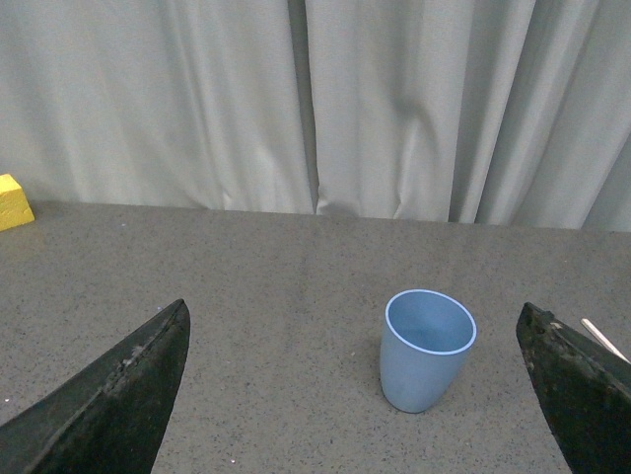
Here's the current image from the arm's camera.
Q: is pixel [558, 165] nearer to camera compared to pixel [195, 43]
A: no
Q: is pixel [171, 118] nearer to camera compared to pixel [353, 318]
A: no
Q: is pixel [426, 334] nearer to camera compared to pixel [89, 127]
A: yes
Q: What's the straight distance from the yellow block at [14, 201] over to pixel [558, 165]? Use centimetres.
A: 88.3 centimetres
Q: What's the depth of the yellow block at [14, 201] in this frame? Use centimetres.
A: 59.8 centimetres
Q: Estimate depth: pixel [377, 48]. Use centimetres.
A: 55.5 centimetres
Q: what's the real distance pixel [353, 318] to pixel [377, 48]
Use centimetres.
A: 37.6 centimetres
